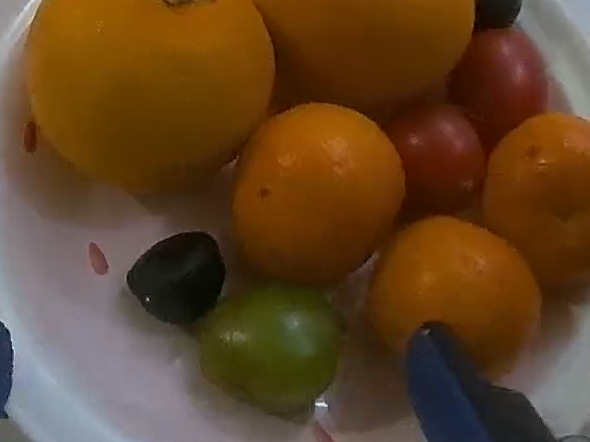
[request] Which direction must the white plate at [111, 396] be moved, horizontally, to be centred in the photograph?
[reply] Right
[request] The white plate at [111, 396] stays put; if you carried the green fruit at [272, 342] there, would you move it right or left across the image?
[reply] Left
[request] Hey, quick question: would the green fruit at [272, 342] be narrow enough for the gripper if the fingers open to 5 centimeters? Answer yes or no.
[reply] Yes
